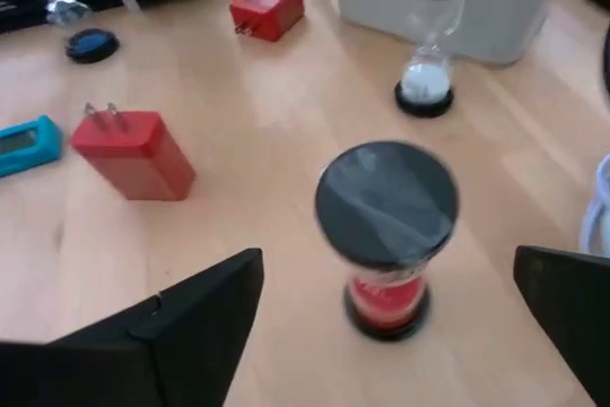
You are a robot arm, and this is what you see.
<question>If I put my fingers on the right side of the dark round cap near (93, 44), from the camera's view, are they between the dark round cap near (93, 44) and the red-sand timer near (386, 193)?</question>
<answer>Yes.</answer>
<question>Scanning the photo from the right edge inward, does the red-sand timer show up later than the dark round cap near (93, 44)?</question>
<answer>No.</answer>
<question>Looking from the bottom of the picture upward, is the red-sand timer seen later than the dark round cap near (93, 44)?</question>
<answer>No.</answer>
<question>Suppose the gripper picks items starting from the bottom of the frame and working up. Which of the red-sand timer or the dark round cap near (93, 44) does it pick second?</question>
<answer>The dark round cap.</answer>
